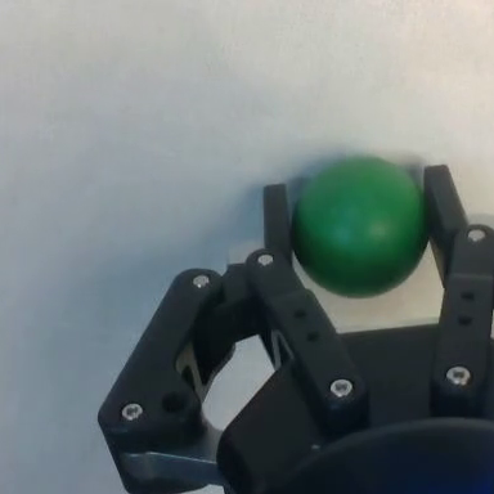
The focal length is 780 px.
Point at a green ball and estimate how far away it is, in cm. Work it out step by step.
Pixel: (356, 225)
Opposite edges: (360, 156), (360, 296)
Apparent size = 296 - 156 = 140 px
Real size ~ 4.4 cm
Depth = focal length * real size / apparent size = 780 * 4.4 / 140 = 24.5 cm
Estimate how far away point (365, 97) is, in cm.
24.4
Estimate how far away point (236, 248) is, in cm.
25.6
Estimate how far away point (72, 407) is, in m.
0.316
